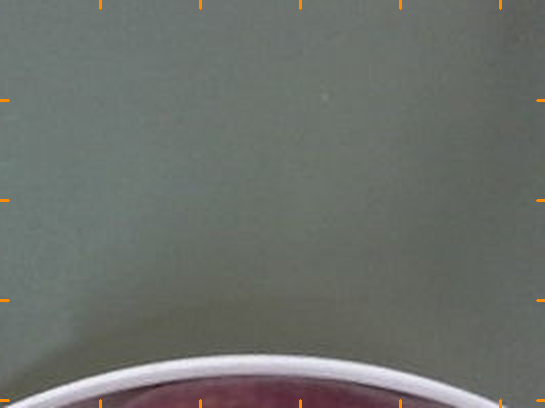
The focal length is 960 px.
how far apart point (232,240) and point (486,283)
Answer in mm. roughly 50 millimetres
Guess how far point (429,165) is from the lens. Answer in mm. roughly 181 millimetres
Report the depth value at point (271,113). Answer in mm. roughly 179 millimetres
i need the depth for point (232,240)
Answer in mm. roughly 180 millimetres
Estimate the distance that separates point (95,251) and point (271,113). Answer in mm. roughly 41 millimetres
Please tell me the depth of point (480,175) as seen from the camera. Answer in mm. roughly 182 millimetres
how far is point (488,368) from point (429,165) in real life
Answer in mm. roughly 42 millimetres
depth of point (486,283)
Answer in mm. roughly 184 millimetres
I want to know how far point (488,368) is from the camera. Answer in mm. roughly 186 millimetres
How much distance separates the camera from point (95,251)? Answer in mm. roughly 179 millimetres
